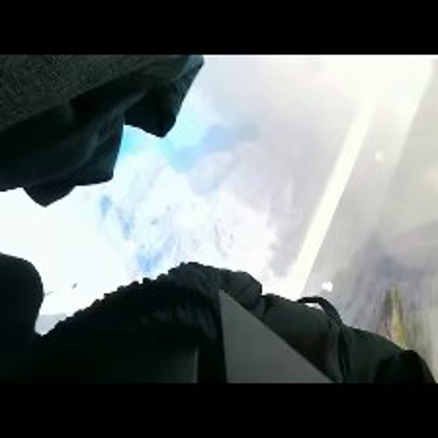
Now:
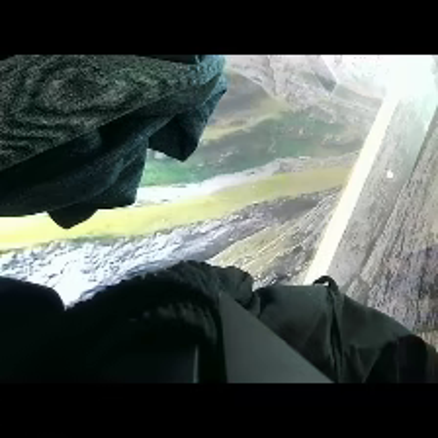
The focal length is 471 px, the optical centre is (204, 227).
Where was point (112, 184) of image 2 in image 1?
[88, 161]
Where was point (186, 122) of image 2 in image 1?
[163, 97]
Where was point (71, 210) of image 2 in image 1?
[48, 186]
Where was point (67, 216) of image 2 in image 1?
[44, 192]
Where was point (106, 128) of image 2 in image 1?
[80, 102]
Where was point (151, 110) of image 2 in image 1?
[125, 84]
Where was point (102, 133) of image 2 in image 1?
[76, 108]
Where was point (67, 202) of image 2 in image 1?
[43, 178]
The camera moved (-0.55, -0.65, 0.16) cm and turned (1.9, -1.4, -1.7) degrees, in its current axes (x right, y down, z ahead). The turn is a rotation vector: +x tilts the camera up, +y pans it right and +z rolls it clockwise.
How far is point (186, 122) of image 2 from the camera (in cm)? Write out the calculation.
In image 1: (163, 97)
Lens distortion: small
Without the rotation = (163, 97) rotated by (-1.9, 1.4, 1.7) degrees = (178, 113)
Parallax in y = 113 - 122 = -9 px, too small to triangulate
Estimated depth ~ 32.8 cm
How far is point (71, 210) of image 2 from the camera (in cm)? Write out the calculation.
In image 1: (48, 186)
Lens distortion: small
Without the rotation = (48, 186) rotated by (-1.9, 1.4, 1.7) degrees = (62, 198)
Parallax in y = 198 - 210 = -12 px
Pixels from centre = 198 - 227 = -29 px
Depth = (focal length * move down - pixels from centre * move ahead) / parallax = (471 * (-0.65) - (-29) * 0.16) / (-12) = (-306.15 - (-4.64)) / (-12) = -301.51 / (-12) = 25.1 cm
